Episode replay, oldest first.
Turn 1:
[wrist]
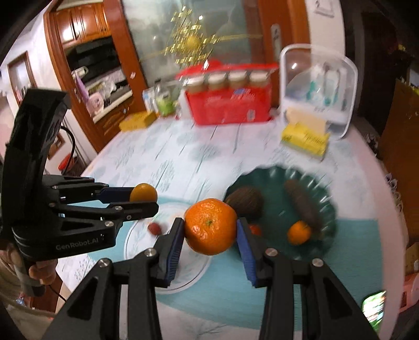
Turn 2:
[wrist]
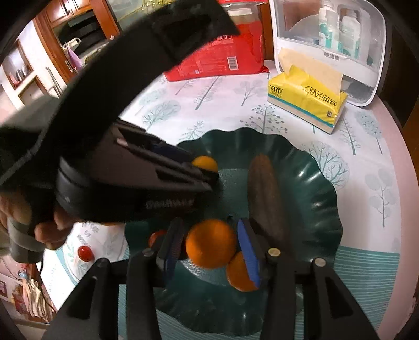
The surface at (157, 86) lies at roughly 0.407 m from the camera.
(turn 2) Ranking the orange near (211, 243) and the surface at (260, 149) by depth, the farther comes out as the surface at (260, 149).
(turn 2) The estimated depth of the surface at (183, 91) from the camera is 0.349 m.
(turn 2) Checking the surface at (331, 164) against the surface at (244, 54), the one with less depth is the surface at (331, 164).
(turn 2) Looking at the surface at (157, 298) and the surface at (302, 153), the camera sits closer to the surface at (157, 298).
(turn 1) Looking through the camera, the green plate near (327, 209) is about 0.253 m away.
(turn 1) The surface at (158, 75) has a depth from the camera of 0.646 m.
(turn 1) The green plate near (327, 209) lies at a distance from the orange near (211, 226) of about 0.275 m.
